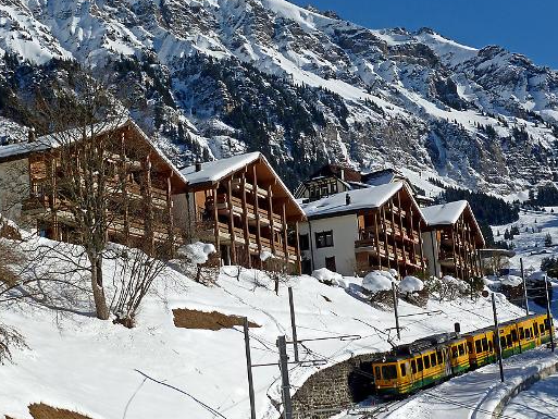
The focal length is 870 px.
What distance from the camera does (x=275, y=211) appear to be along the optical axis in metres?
74.4

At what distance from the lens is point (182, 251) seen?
4952 centimetres

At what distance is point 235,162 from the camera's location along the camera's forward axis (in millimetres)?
65711

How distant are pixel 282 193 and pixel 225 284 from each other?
73.5 ft

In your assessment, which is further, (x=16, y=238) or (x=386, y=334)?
(x=386, y=334)

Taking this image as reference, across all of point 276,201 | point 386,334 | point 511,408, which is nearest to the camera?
point 511,408

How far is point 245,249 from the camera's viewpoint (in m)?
66.8

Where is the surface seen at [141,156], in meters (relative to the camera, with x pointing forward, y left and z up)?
(47.34, 7.51, 2.92)

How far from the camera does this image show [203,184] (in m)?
62.3

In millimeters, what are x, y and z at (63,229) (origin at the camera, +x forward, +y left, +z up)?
(46897, 11715, -1065)

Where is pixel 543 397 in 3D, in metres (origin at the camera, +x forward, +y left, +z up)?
(47.11, -14.33, -10.20)

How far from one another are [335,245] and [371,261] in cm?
360

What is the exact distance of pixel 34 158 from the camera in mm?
43764

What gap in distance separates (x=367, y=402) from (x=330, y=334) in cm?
563

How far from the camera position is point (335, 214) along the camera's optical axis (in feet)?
260

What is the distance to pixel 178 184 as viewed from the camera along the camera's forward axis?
62.7 metres

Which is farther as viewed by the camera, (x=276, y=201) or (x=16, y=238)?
(x=276, y=201)

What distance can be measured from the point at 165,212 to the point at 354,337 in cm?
1286

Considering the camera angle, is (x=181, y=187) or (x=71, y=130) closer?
(x=71, y=130)

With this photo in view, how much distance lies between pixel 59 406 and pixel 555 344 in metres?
53.6

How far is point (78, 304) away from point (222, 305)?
10547 millimetres

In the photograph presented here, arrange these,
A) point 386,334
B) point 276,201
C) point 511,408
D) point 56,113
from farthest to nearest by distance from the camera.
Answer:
point 276,201 > point 386,334 > point 511,408 > point 56,113

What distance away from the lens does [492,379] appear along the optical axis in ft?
166
